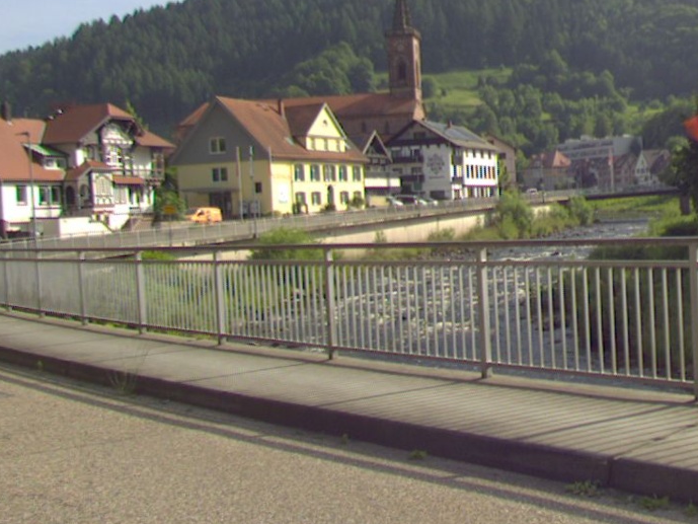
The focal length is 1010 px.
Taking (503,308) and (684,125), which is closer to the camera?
(503,308)

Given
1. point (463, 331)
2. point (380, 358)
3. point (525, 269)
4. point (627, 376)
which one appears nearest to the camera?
point (627, 376)

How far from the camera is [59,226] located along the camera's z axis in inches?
3309

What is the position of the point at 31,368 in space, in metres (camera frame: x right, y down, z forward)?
(-3.83, 1.28, 13.68)

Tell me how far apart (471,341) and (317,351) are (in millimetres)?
2404

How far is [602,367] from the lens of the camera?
25.7ft

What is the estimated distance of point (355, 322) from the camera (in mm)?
10394

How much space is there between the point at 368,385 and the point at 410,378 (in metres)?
0.41

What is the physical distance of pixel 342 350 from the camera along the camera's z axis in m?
10.7

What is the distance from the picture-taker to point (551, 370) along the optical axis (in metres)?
8.19

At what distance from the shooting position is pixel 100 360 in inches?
520

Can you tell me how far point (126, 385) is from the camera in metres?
11.2

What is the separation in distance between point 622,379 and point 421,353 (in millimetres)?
2337

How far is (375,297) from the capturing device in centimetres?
1022

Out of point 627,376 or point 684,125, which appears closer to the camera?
point 627,376

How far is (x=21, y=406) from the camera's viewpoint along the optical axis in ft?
35.8

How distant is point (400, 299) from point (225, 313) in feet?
10.5

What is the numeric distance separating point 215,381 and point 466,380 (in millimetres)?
2682

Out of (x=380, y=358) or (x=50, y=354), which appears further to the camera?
(x=50, y=354)

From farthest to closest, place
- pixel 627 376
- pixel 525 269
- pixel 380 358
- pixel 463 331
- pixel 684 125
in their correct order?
pixel 684 125 → pixel 380 358 → pixel 463 331 → pixel 525 269 → pixel 627 376

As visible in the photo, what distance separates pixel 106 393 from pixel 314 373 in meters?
2.52

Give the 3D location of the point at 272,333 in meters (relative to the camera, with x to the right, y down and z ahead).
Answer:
(-0.80, 0.77, 11.73)

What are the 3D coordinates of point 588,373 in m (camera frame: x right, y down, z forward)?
(1.92, 0.87, 7.93)
